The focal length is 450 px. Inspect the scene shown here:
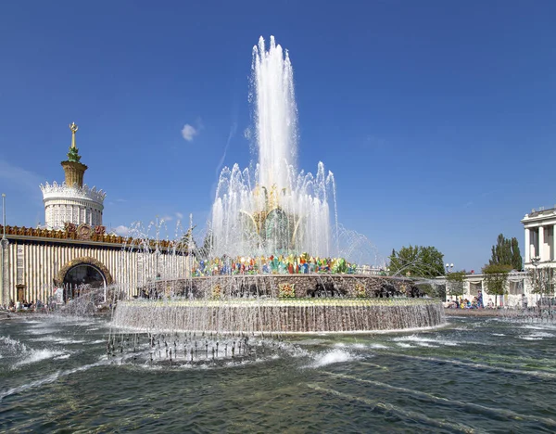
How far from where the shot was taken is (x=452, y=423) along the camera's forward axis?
7605mm

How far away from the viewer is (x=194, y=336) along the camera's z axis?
61.5 feet

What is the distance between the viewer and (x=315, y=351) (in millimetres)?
14062

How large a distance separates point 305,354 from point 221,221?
56.7 ft

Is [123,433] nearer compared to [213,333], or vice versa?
[123,433]

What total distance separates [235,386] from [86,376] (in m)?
4.04

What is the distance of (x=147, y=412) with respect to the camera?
329 inches

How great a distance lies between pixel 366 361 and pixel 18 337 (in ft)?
54.6

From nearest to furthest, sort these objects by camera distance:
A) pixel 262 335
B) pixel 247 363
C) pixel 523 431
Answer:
pixel 523 431 → pixel 247 363 → pixel 262 335

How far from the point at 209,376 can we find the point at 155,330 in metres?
11.3

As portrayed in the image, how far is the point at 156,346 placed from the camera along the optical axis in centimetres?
1614

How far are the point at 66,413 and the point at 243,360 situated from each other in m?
5.46

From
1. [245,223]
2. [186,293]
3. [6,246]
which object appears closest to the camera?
[186,293]

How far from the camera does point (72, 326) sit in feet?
83.9

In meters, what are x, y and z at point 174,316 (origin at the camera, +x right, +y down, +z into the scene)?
(-4.89, 4.71, 21.06)

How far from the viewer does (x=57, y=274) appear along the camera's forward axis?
45000 millimetres

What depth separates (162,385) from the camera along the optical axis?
33.7 feet

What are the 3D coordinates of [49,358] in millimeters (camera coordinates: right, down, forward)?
(-7149, 4423, 13930)

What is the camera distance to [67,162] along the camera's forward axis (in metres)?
55.8

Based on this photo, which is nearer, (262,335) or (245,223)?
(262,335)

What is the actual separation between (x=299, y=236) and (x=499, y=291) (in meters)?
29.5

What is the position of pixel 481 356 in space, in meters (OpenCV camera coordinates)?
(6.30, 4.32, 13.79)

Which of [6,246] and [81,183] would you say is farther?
[81,183]
